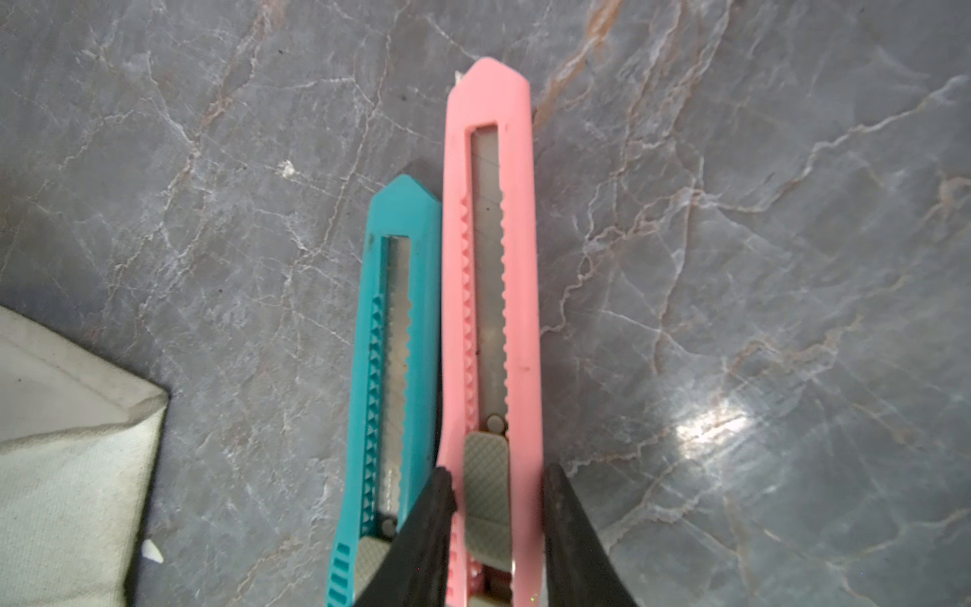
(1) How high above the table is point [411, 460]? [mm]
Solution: 16 mm
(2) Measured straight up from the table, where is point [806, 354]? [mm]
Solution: 0 mm
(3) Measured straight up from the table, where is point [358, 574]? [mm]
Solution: 18 mm
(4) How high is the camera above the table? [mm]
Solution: 101 mm
